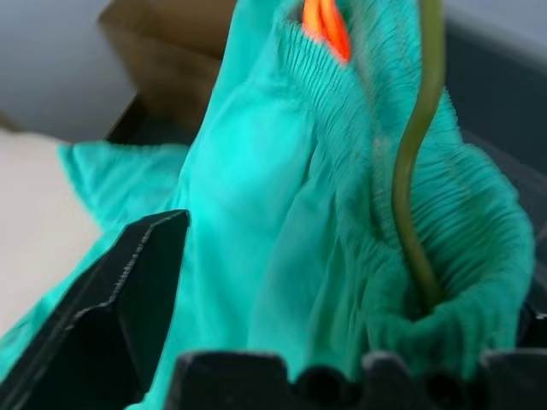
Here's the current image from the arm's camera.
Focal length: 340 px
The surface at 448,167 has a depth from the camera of 3 inches.
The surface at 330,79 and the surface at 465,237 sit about 3 inches from each other.
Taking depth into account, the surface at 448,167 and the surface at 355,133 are 1 inch apart.
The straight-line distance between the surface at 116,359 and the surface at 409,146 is 3 inches.
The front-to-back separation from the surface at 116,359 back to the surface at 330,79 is 2 inches.
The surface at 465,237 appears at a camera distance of 3 inches.
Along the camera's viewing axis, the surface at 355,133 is 4 inches out.
